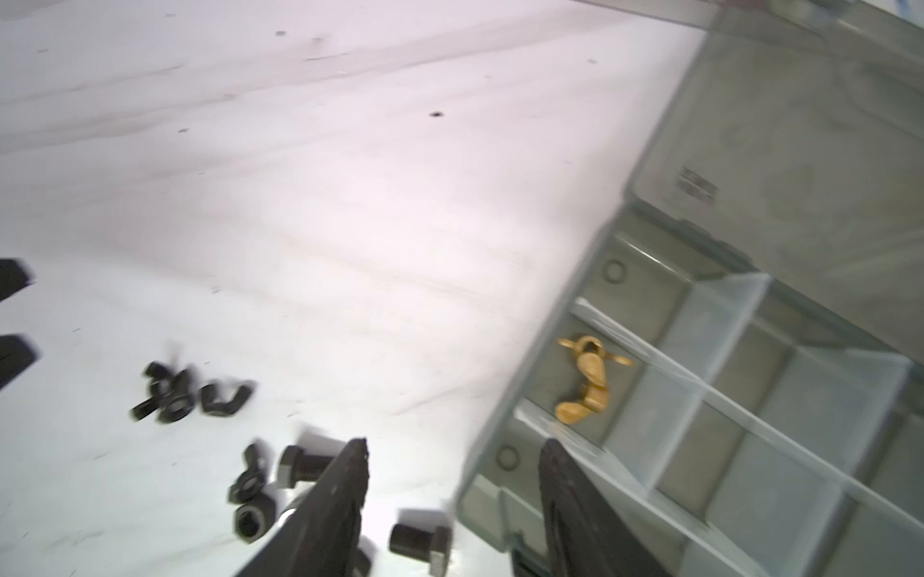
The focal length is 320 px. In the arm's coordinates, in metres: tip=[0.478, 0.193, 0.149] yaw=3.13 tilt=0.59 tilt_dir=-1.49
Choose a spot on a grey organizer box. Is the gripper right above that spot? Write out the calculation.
Grey organizer box: pixel (749, 279)
Going straight down, the gripper lands at: (465, 380)
Gap right in the image ≈ 0.151 m
Gap up in the image ≈ 0.060 m
Image right, in the arm's axes = (cos(yaw), sin(yaw)) = (cos(3.13), sin(3.13)) = (-1.000, 0.012)
Image up, in the arm's axes = (-sin(yaw), cos(yaw)) = (-0.012, -1.000)
Move = gap right × image right + gap up × image up = 0.151 × (-1.000, 0.012) + 0.060 × (-0.012, -1.000) = (-0.152, -0.058) m
New position = tip + move = (0.478, 0.193) + (-0.152, -0.058) = (0.326, 0.135) m
Length of the move = √((-0.152)² + (-0.058)²) = 0.163 m
Lined up (within 0.02 m)? 0.163 ≥ 0.02, so no
